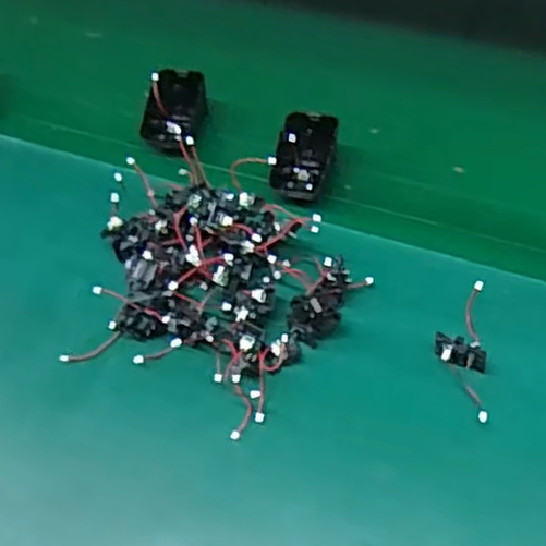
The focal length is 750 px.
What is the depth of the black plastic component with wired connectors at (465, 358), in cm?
47.5
